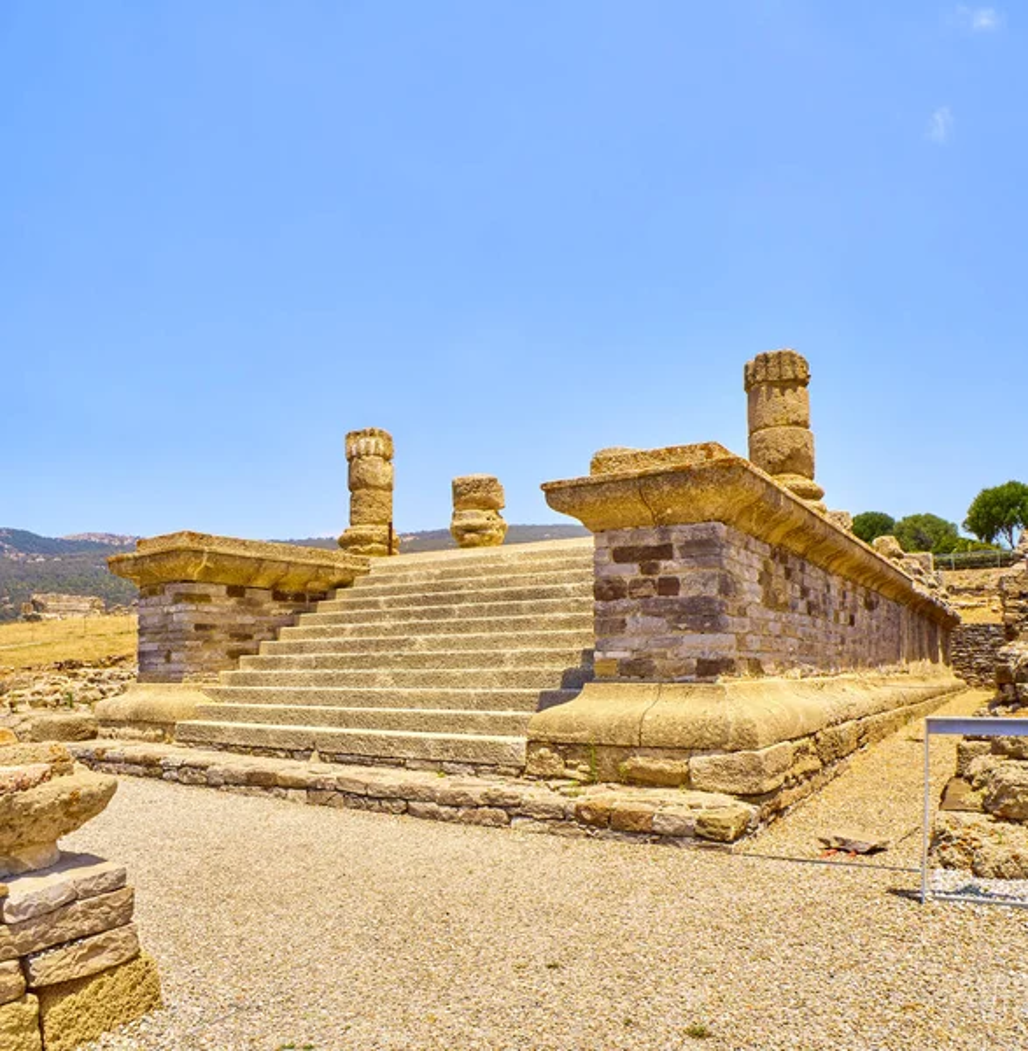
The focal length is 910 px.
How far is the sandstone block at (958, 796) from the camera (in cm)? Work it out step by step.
Edge pixels: (941, 797), (982, 797)
Physical size ≈ 24.7 cm
Size in pixels = 982 - 941 = 41 px
Depth = focal length * physical size / size in pixels = 910 * 24.7 / 41 = 548.2 cm
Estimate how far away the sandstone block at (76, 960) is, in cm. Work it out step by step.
Edge pixels: (26, 978), (139, 941)
Physical size ≈ 37.4 cm
Size in pixels = sqrt((139 - 26)^2 + (978 - 941)^2) = 119 px
Depth = focal length * physical size / size in pixels = 910 * 37.4 / 119 = 286.0 cm
